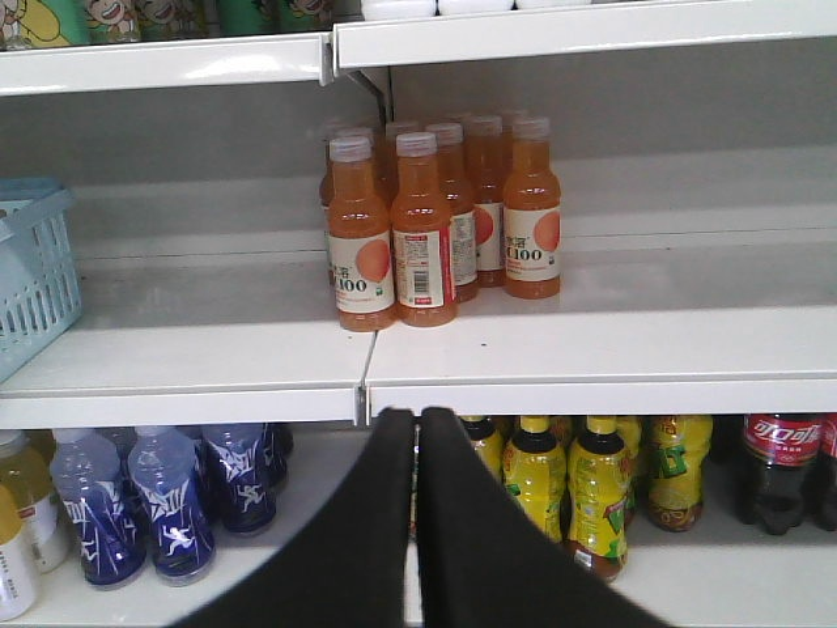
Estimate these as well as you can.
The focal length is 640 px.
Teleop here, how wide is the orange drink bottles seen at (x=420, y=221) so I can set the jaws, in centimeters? 5.9
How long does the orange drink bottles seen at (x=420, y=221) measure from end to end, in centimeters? 19.9
